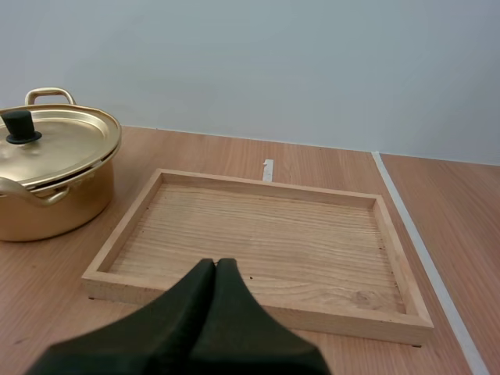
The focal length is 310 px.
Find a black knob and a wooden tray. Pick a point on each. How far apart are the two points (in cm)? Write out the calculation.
Black knob: pixel (18, 121), depth ≈ 26.9 cm
Wooden tray: pixel (318, 253), depth ≈ 28.5 cm
Offset in the image plane ≈ 29.7 cm
Depth offset = 28.5 − 26.9 = 1.6 cm
Distance = √(offset in the image plane² + depth offset²) = √(29.7² + 1.6²) = 29.7 cm
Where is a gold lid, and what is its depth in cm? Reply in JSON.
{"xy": [80, 136], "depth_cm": 30.6}
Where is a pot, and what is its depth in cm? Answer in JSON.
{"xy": [58, 148], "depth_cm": 28.1}
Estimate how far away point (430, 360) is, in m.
0.218
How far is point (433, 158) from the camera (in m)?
0.472
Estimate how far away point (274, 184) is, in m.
0.345
